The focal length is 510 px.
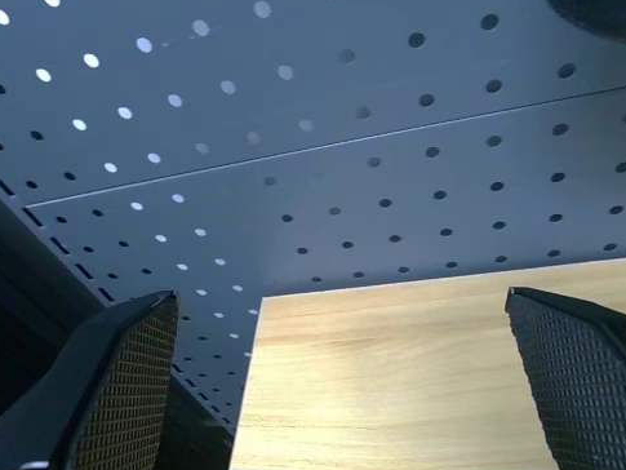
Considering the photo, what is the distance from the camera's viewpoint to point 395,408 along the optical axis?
237mm

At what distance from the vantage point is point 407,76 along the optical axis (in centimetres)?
19.7

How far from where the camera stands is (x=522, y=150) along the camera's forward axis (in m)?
0.215

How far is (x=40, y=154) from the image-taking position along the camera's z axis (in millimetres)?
251

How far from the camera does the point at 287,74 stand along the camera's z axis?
0.202 metres

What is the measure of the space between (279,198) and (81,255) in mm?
141

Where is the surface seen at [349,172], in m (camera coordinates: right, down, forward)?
(0.016, -0.029, 0.236)

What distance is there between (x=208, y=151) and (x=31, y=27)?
0.084 meters

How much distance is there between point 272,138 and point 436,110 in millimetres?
70

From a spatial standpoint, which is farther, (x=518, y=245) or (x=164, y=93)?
(x=518, y=245)

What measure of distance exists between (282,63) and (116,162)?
0.101 metres

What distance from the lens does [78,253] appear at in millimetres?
310

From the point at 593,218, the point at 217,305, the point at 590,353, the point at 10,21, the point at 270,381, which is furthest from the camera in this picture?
the point at 217,305

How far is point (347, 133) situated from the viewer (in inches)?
8.66

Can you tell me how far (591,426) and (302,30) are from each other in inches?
6.31

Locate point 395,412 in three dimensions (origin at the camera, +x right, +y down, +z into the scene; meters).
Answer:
(0.039, 0.083, 0.236)

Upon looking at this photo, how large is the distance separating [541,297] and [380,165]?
14.3cm

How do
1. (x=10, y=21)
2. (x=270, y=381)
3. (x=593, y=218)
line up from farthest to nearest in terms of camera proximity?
(x=270, y=381)
(x=593, y=218)
(x=10, y=21)

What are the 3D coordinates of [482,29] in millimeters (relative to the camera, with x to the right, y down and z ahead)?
(59, -72, 180)

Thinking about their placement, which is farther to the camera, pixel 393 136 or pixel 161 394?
pixel 393 136

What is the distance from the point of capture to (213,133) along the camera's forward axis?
0.228 meters

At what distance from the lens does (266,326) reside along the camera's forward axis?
0.991 ft

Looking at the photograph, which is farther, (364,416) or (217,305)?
(217,305)
